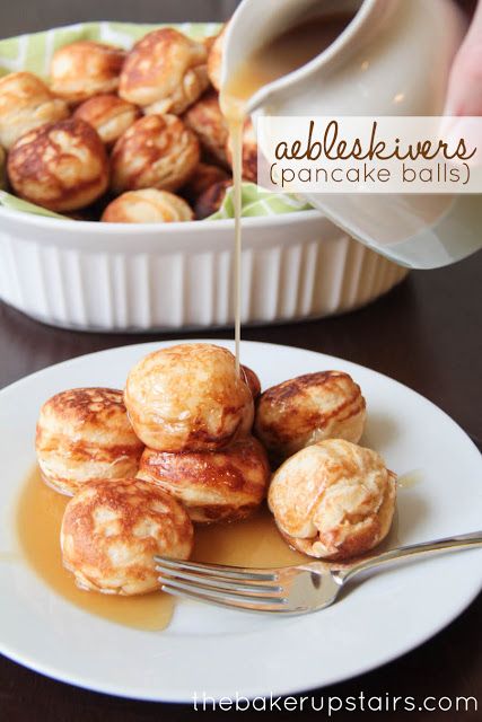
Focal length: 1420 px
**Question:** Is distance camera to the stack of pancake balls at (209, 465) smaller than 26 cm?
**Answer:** No

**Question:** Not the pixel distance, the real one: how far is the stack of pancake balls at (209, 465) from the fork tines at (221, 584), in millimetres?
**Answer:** Close to 54 mm.

